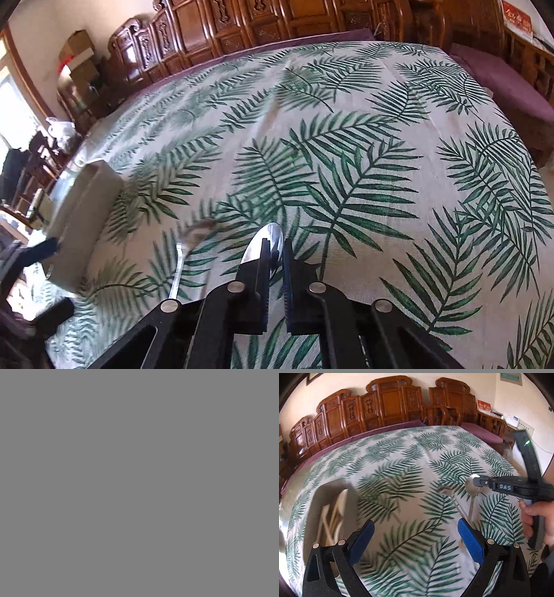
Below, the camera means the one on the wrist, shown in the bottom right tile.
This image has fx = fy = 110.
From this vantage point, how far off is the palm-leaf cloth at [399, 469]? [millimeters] 286 mm
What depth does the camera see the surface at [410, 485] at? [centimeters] 24.8 cm
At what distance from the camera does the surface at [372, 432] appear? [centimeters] 85.9 cm
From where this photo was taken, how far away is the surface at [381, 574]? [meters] 0.125 m
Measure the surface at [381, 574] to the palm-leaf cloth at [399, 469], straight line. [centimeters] 25.2 cm
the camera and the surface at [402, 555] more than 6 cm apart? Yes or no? yes
